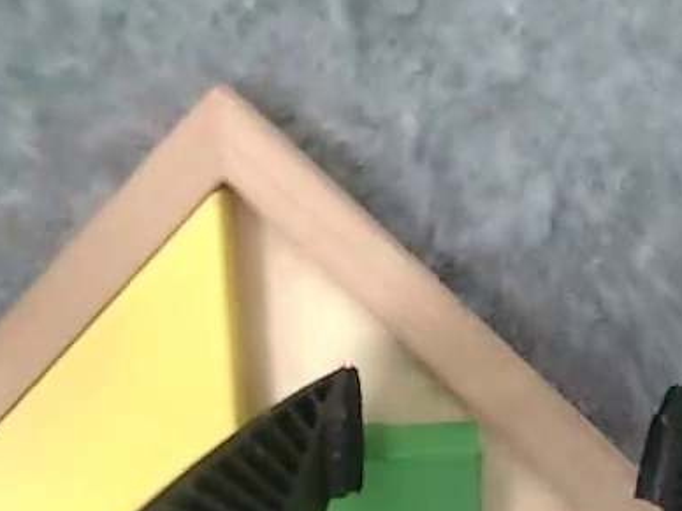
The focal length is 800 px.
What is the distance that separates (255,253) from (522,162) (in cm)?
4.5

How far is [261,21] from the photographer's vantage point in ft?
0.402

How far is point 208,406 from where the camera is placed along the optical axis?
128 mm

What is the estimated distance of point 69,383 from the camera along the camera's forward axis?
129mm

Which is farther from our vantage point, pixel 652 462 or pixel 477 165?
pixel 477 165

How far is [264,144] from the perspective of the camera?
0.392ft

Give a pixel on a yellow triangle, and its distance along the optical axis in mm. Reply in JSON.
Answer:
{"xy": [95, 452], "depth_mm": 131}

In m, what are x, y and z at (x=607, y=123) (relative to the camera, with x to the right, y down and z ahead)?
(0.042, -0.021, 0.124)

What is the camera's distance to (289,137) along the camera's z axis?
0.126 meters

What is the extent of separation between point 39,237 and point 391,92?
0.198ft

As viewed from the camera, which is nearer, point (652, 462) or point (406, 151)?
point (652, 462)

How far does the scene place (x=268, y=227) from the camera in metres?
0.129

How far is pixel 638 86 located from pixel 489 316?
4.4 cm

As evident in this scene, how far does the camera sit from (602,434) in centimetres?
12.9

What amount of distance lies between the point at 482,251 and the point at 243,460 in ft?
0.170

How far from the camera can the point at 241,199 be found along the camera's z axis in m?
0.128

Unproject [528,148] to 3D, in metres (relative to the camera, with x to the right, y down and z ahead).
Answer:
(0.030, -0.017, 0.125)
